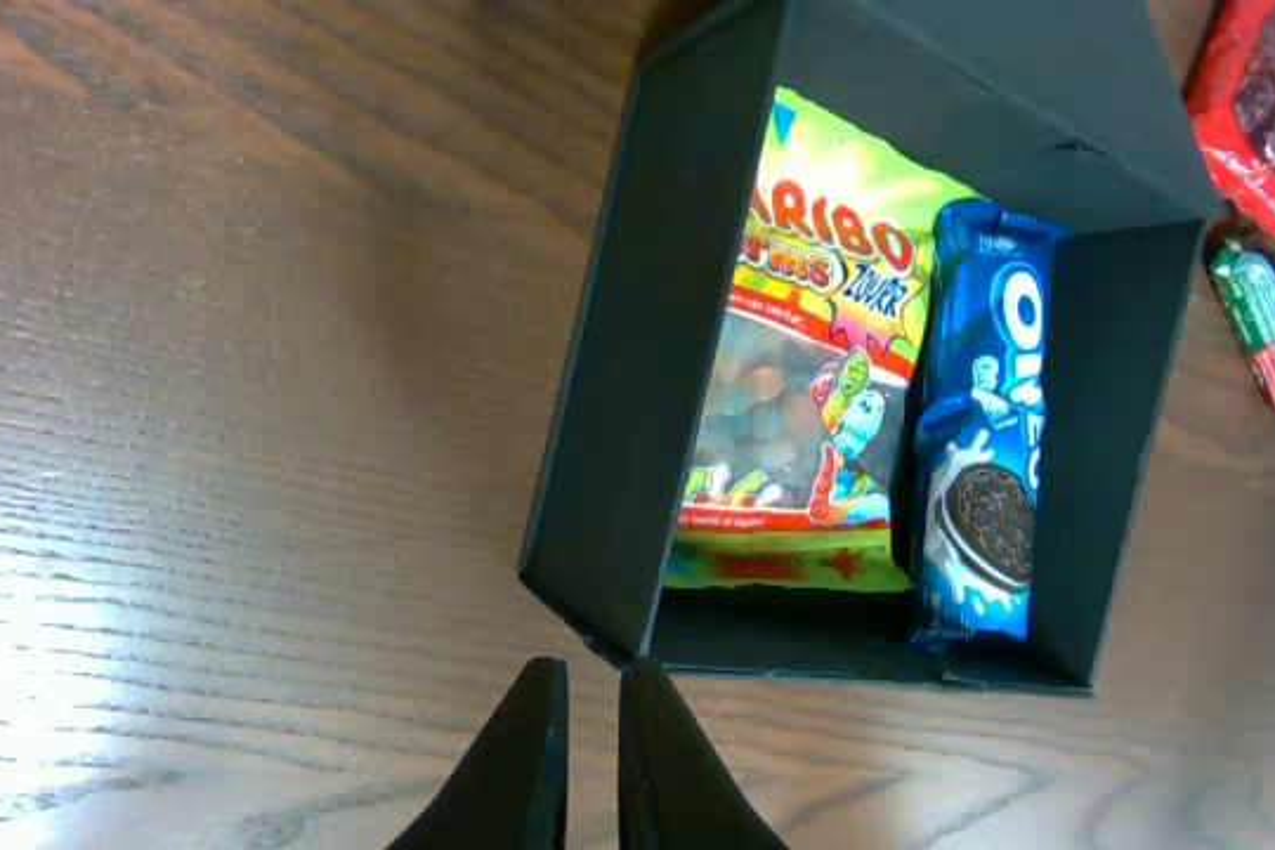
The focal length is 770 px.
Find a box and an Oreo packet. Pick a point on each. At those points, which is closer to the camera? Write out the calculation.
Box: pixel (1016, 90), depth ≈ 22.6 cm
Oreo packet: pixel (978, 435), depth ≈ 28.9 cm
Comparison: 22.6 < 28.9
Answer: box
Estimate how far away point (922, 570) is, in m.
0.289
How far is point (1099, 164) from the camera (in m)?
0.250
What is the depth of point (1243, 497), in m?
0.447
